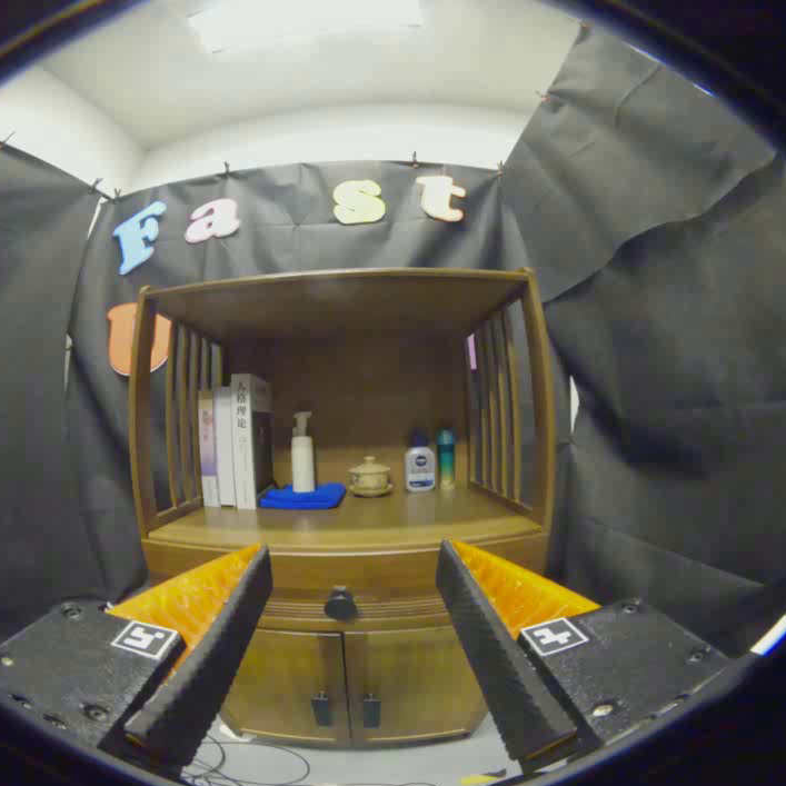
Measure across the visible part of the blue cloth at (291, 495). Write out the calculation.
Actual size ~ 14.3 cm
Edges: (262, 495), (342, 495)
Apparent size = 342 - 262 = 80 px
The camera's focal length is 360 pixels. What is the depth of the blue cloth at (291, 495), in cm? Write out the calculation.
Distance from the camera = focal length * actual size / apparent size = 360 * 14.3 / 80 = 64.3 cm
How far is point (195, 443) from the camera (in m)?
0.598
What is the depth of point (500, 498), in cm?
54.5
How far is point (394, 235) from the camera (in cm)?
126.5
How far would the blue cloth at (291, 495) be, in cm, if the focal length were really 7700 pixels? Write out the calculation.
Distance from the camera = focal length * actual size / apparent size = 7700 * 14.3 / 80 = 1376.4 cm
